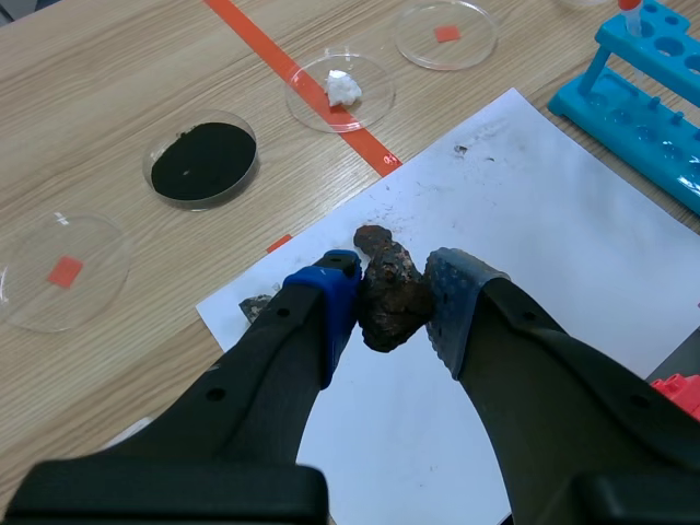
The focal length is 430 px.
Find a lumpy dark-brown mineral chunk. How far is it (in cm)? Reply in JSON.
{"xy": [385, 289], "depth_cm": 14.0}
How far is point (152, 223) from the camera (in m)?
0.314
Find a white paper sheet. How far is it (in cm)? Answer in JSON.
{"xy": [525, 252], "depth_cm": 29.1}
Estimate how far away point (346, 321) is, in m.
0.136
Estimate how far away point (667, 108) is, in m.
0.323
